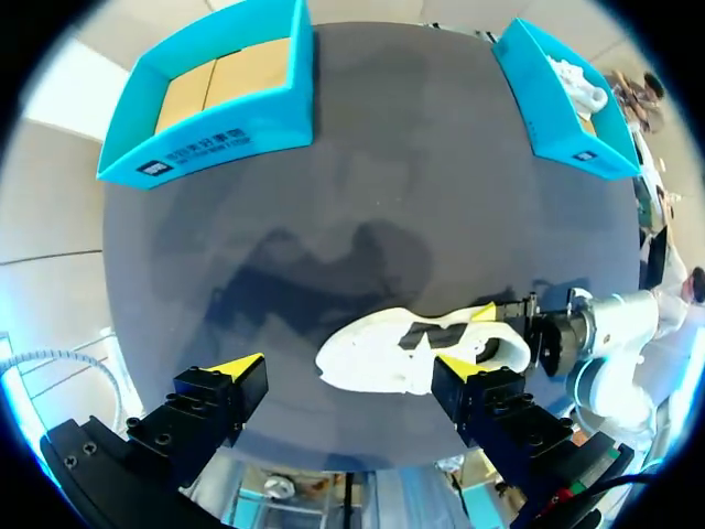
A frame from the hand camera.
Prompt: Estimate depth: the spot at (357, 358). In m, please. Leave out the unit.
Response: 0.276

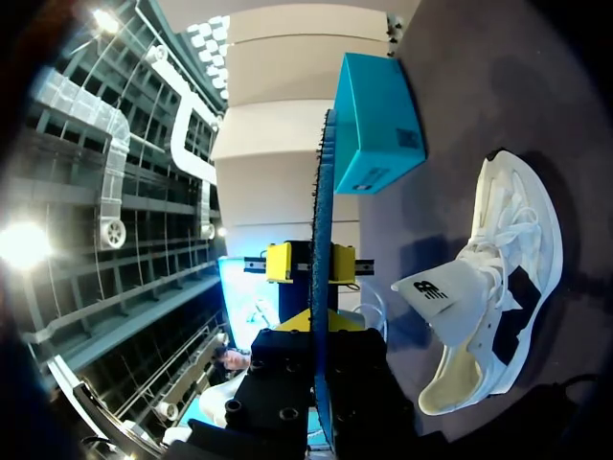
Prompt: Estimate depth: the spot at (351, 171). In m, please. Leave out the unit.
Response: 0.442

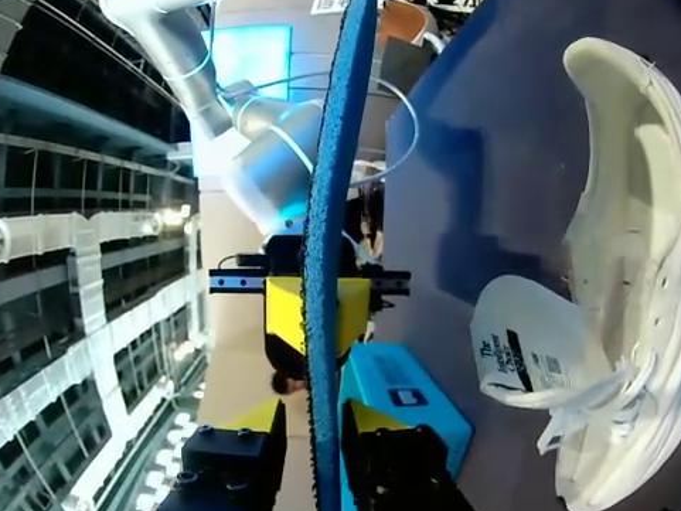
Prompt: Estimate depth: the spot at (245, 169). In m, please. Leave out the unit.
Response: 0.328

